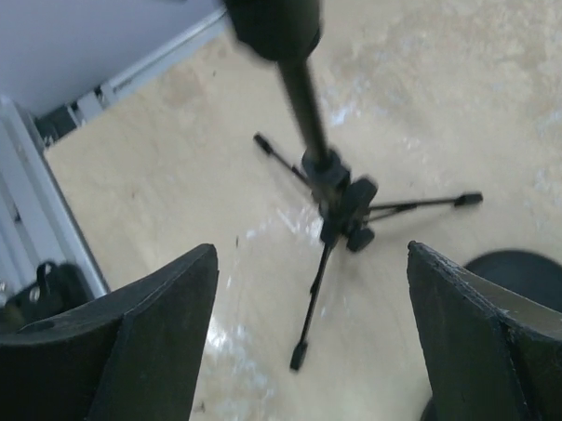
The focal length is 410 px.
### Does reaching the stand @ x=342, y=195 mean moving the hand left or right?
right

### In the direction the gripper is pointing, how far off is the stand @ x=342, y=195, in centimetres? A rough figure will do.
around 6 cm

